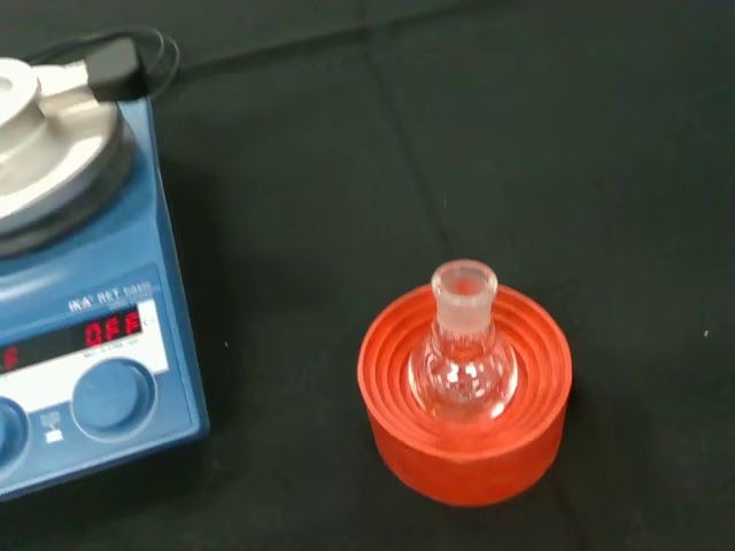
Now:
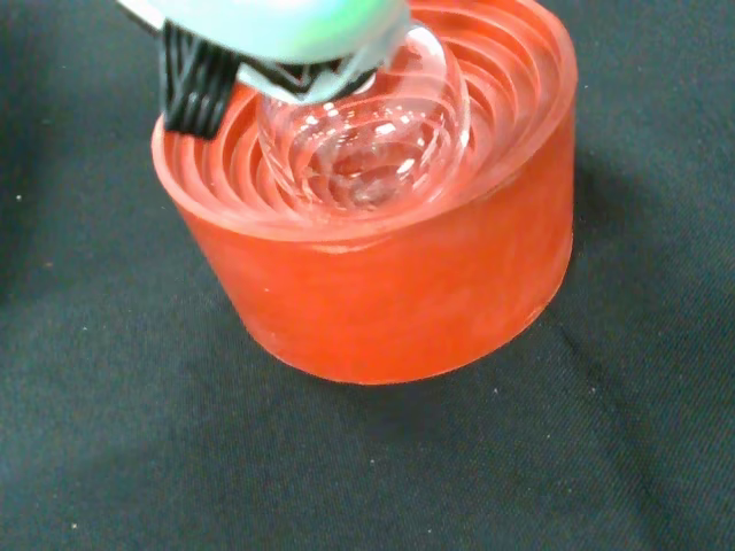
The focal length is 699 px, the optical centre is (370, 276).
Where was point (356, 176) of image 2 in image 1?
[457, 408]
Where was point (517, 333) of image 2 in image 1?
[531, 485]
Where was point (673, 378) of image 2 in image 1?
[604, 520]
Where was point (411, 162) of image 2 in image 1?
[487, 400]
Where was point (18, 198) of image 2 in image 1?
[231, 344]
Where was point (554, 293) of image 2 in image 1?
[551, 463]
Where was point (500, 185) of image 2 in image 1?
[533, 439]
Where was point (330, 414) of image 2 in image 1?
[434, 519]
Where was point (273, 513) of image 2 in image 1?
out of view
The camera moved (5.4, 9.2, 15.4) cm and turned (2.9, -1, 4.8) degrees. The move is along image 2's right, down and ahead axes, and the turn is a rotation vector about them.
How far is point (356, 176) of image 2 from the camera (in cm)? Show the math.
Same point in image 1: (457, 408)
Lens distortion: small
Corrected for the turn = (457, 408) rotated by (-2.9, 1, -4.8) degrees = (483, 437)
Disparity in y = 437 − 176 = 261 px
Pixels from centre = 437 − 276 = 161 px
Depth = (focal length × move down − pixels from centre × move ahead) ÷ disparity = (699 × 9.2 − 161 × 15.4) ÷ 261 = (6430.8 − 2479.4) ÷ 261 = 3951.4 ÷ 261 = 15.1 cm
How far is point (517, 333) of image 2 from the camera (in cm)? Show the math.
Same point in image 1: (531, 485)
Lens distortion: small
Corrected for the turn = (531, 485) rotated by (-2.9, 1, -4.8) degrees = (565, 510)
Disparity in y = 510 − 333 = 177 px
Pixels from centre = 510 − 276 = 234 px
Depth = (focal length × move down − pixels from centre × move ahead) ÷ disparity = (699 × 9.2 − 234 × 15.4) ÷ 177 = (6430.8 − 3603.6) ÷ 177 = 2827.2 ÷ 177 = 16.0 cm
